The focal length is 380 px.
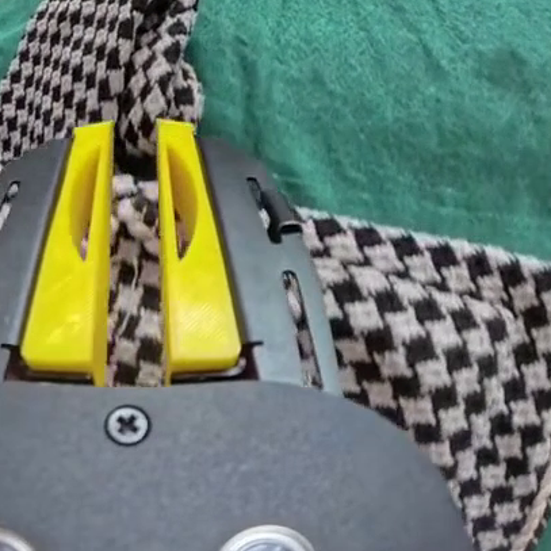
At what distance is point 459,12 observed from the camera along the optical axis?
285mm

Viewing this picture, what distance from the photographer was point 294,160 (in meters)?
0.30

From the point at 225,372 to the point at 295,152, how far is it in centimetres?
25.4

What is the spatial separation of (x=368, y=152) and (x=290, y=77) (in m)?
0.09

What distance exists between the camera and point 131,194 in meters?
0.27

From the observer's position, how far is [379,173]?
294mm

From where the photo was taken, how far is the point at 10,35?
1.124 feet

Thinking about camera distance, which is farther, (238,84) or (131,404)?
(238,84)

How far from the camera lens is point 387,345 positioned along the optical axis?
26.3cm

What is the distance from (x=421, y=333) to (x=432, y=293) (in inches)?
1.08

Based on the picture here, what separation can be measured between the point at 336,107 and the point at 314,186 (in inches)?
2.69

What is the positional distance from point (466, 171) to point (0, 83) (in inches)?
19.80

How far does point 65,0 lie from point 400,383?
47.9 centimetres

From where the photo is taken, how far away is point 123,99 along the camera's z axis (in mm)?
269

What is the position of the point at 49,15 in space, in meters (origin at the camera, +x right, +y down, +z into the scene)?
(-0.244, -0.287, 0.296)

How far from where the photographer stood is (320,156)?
297 mm

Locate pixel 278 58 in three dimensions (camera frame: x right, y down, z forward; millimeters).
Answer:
(12, -185, 300)

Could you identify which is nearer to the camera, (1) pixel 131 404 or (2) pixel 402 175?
(1) pixel 131 404

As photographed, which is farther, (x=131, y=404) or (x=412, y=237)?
(x=412, y=237)

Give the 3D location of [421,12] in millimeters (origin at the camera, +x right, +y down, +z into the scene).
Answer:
(153, -215, 289)

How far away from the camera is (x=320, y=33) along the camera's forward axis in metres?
0.30
